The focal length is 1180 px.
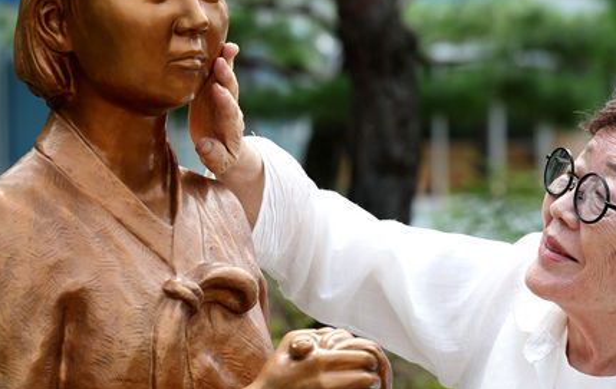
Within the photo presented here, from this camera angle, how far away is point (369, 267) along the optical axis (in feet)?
7.13

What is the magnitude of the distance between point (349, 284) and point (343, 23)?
406 cm

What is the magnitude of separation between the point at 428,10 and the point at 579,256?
708 cm

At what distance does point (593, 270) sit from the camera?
6.36ft

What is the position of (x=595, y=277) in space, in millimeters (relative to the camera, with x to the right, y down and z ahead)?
(477, 139, 1941)

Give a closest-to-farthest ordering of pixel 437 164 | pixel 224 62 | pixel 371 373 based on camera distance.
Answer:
pixel 371 373 < pixel 224 62 < pixel 437 164

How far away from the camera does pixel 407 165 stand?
616 cm

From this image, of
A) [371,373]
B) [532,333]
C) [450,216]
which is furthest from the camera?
[450,216]

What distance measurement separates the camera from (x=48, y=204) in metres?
1.52

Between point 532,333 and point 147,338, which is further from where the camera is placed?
point 532,333

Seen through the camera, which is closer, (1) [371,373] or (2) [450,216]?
(1) [371,373]

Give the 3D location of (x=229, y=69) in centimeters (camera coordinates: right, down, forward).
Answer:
(-11, -18, 172)

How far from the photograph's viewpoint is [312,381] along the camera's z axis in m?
1.41

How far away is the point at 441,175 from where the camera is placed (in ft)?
51.6

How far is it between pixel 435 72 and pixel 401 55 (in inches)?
92.0

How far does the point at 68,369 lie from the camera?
1472mm

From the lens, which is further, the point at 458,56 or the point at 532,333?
the point at 458,56

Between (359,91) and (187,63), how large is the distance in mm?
4660

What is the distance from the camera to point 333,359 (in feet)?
4.64

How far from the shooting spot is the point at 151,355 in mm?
1493

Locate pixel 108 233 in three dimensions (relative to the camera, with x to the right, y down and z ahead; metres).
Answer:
(-0.26, 0.05, 1.53)

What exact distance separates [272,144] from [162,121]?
0.39 metres

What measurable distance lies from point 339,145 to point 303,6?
4.11 feet
